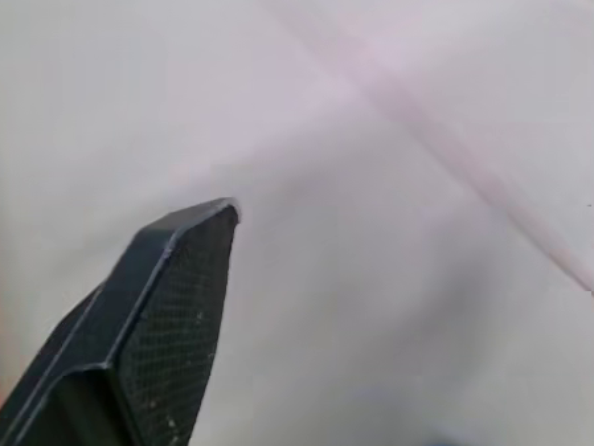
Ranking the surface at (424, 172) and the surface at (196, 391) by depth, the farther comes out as the surface at (424, 172).
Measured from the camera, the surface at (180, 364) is 7.5 centimeters away.
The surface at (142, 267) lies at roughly 7.0 centimeters from the camera.
